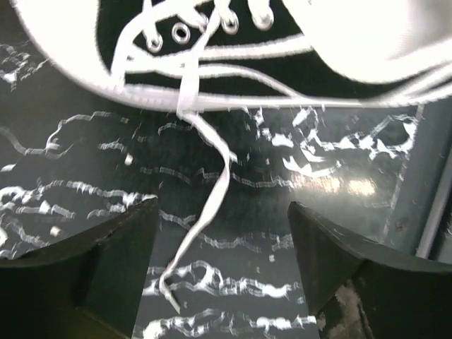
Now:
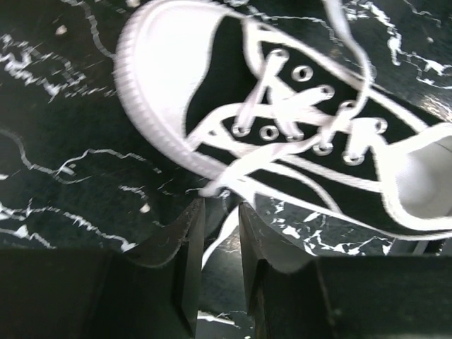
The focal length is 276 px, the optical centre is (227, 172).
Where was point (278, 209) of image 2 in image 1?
[258, 120]
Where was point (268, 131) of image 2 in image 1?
[178, 31]
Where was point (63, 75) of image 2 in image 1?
[10, 60]
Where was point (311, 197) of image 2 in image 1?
[261, 89]
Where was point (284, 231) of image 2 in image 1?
[273, 142]
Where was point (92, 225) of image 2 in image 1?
[93, 186]
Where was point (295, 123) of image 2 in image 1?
[195, 8]
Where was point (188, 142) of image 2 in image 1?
[114, 77]
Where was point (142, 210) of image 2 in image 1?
[126, 161]
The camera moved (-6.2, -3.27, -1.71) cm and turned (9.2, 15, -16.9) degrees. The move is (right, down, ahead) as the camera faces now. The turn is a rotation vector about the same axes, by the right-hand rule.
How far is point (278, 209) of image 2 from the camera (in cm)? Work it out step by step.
In image 1: (258, 120)
Lens distortion: small
Without the rotation = (258, 120) rotated by (-9.2, -15, 16.9) degrees = (193, 165)
Disparity in x = 193 - 278 = -85 px
Pixels from centre = 193 - 227 = -34 px
Depth = (focal length * move right - pixels from centre * move ahead) / disparity = (276 * (-6.2) - (-34) * (-1.71)) / (-85) = (-1711.2 - 58.14) / (-85) = -1769.34 / (-85) = 20.8 cm
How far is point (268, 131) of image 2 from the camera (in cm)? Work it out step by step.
In image 1: (178, 31)
Lens distortion: small
Without the rotation = (178, 31) rotated by (-9.2, -15, 16.9) degrees = (144, 58)
Disparity in x = 144 - 268 = -124 px
Pixels from centre = 144 - 227 = -83 px
Depth = (focal length * move right - pixels from centre * move ahead) / disparity = (276 * (-6.2) - (-83) * (-1.71)) / (-124) = (-1711.2 - 141.93) / (-124) = -1853.13 / (-124) = 14.9 cm
